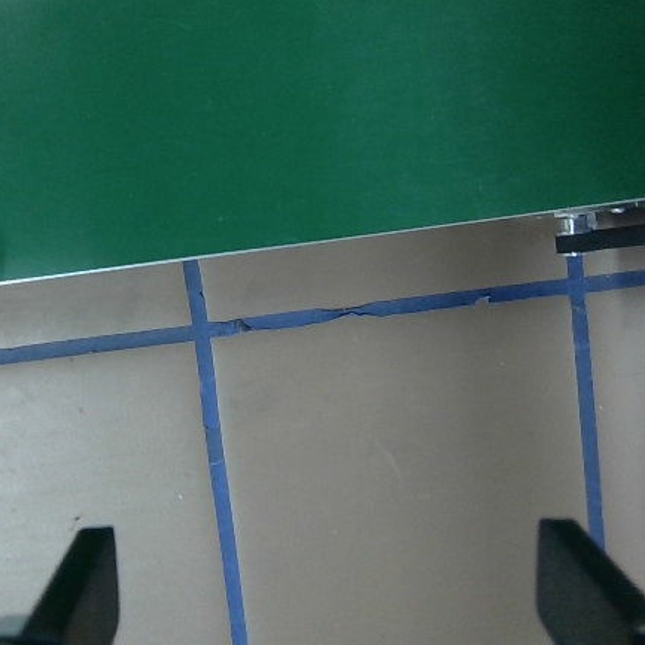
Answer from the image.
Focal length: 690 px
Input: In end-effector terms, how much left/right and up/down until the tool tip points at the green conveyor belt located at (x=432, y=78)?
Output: Jog 6.9 cm right and 14.2 cm up.
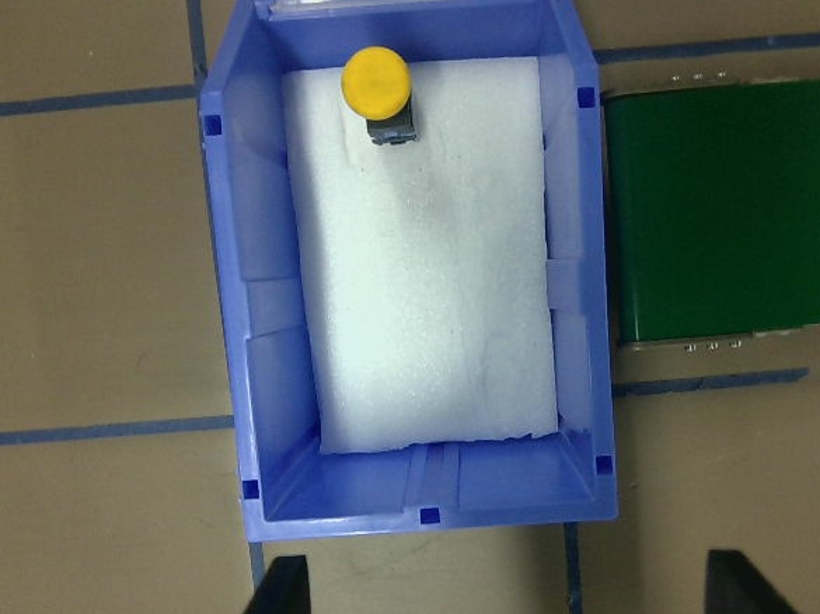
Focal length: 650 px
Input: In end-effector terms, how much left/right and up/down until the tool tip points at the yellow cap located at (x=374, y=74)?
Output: Jog 5.6 cm left and 17.6 cm up.
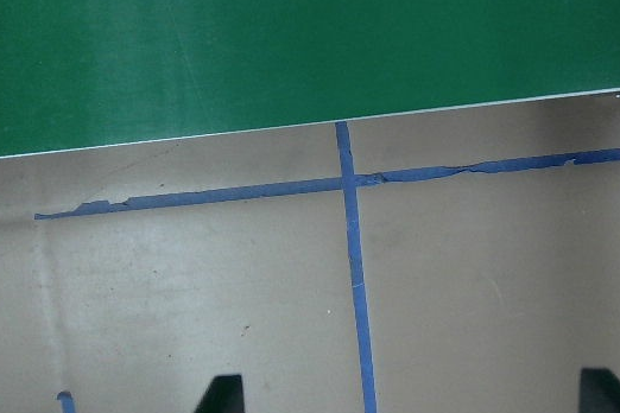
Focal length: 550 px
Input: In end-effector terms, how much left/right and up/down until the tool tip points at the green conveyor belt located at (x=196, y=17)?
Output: Jog 12.3 cm left and 14.3 cm up.
